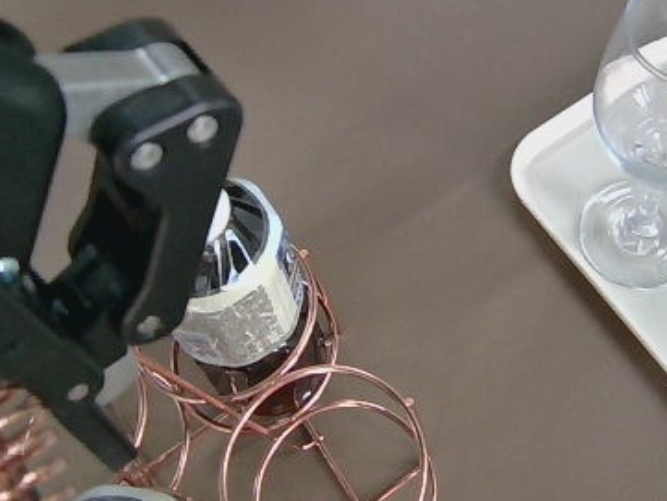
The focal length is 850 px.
The camera is separated from point column 161, row 413 by 50.2 cm.
The camera is separated from point column 183, row 252 by 16.0 cm.
The camera is separated from point column 259, row 43 by 59.5 cm.
The camera is separated from point column 248, row 304 by 33.8 cm.
The camera is separated from point column 13, row 359 by 15.1 cm.
The camera is separated from point column 303, row 117 by 56.3 cm.
Point column 409, row 346 lies at roughly 48.9 cm from the camera.
